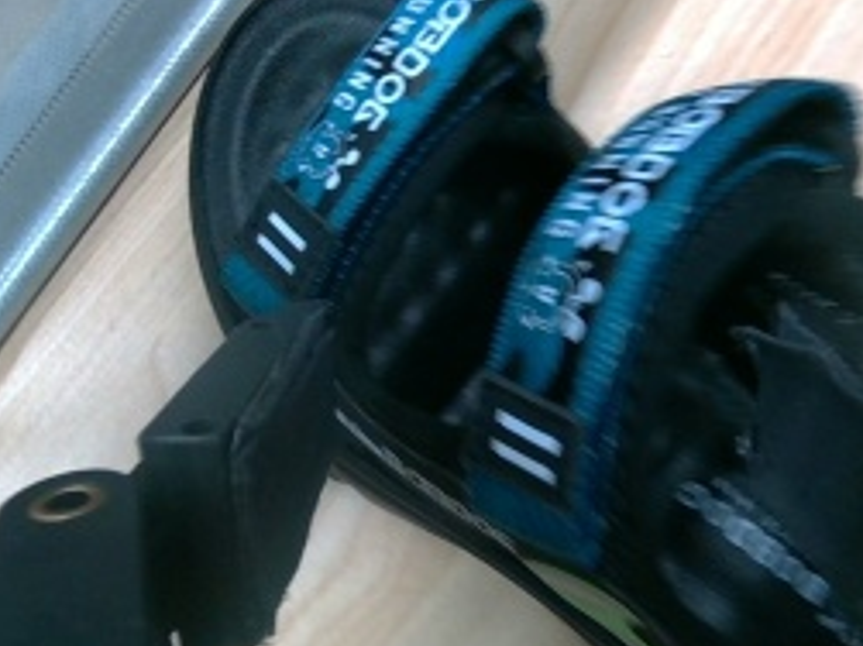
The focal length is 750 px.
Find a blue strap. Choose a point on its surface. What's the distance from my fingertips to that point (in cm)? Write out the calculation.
Where the fingertips would meet: pixel (531, 342), depth ~ 10.8 cm
Blue strap: pixel (689, 152), depth ~ 10.0 cm
Ahead = object depth - fingertip depth = 10.0 - 10.8 = -0.8 cm
Right of the fingertips ~ 2.1 cm
Down from the fingertips ~ -2.5 cm
Total distance = sqrt(ahead**2 + right**2 + down**2) = sqrt((-0.8)**2 + 2.1**2 + (-2.5)**2) = 3.4 cm
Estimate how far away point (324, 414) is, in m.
0.10
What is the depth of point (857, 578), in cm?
8.3
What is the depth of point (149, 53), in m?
0.18
